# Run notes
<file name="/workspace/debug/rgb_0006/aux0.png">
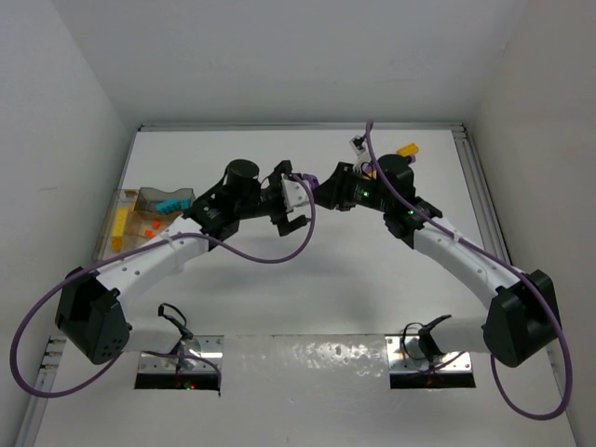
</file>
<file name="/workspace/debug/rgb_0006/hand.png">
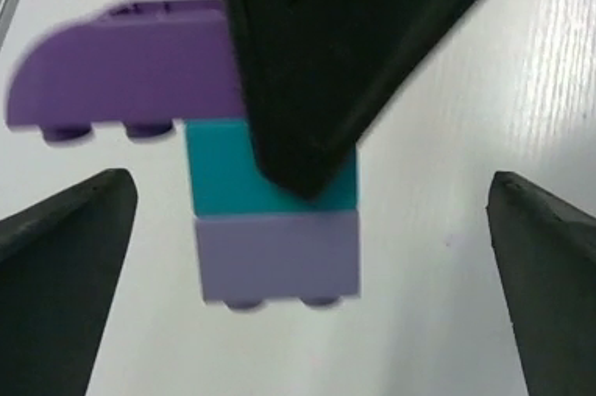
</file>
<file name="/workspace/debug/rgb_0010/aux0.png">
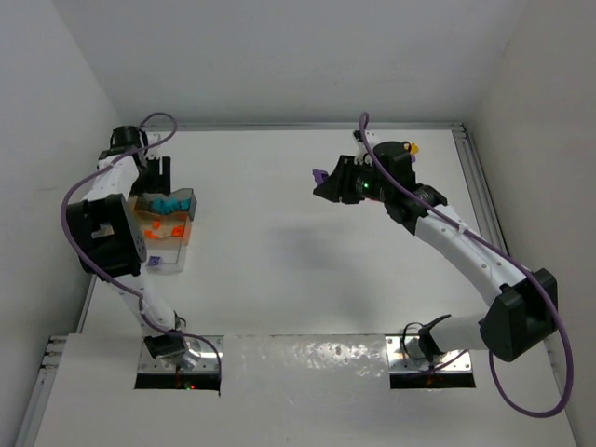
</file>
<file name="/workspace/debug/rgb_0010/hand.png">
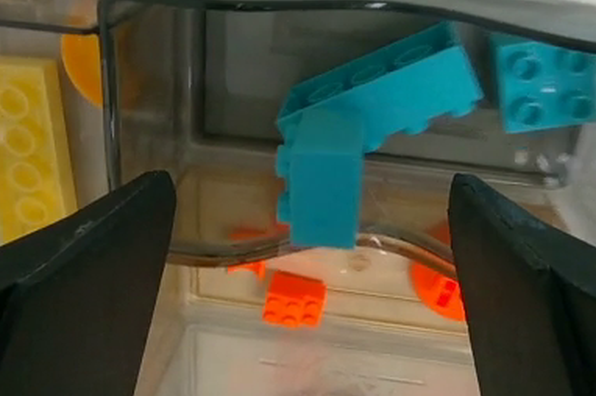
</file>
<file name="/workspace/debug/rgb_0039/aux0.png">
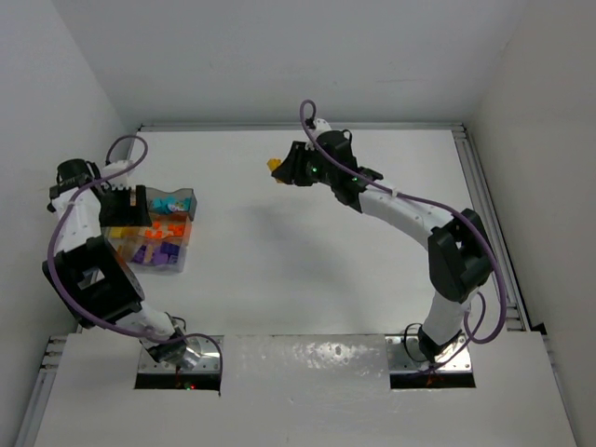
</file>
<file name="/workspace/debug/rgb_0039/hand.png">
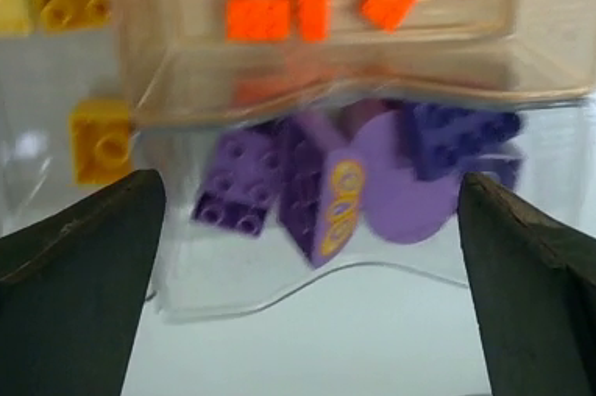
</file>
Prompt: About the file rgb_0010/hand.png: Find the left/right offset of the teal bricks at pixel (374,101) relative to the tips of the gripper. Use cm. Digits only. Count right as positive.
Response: 2.0

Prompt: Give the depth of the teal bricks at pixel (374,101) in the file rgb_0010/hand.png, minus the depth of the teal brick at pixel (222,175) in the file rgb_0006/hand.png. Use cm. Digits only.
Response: 8.1

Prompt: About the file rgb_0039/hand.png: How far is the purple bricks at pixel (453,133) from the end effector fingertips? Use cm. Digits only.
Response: 10.0

